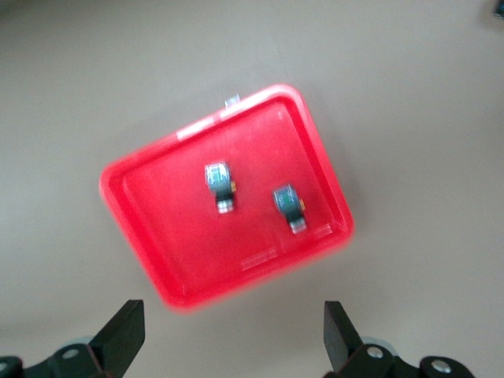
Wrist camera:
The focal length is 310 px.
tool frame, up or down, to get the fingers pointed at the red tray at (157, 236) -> Down.
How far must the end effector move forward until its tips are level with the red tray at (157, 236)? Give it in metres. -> 0.337 m.
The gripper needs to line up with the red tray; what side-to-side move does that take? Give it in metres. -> Left: 0.150 m.
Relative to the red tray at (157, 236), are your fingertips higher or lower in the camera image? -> Lower.
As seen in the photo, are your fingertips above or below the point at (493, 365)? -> Above.
